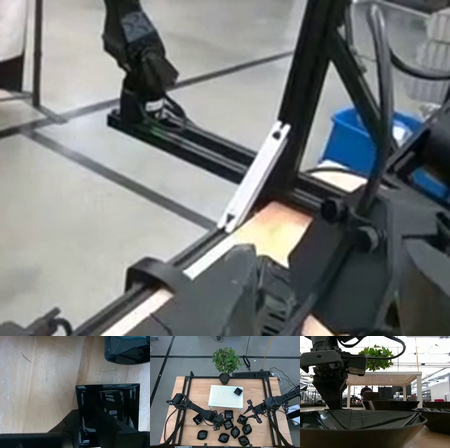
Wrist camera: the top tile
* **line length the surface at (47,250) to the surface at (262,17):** 12.1 ft
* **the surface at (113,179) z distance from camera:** 8.2 ft
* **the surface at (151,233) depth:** 7.1 ft
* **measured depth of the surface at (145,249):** 6.8 ft
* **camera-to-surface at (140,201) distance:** 7.8 ft
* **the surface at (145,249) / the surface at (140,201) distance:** 1.1 ft
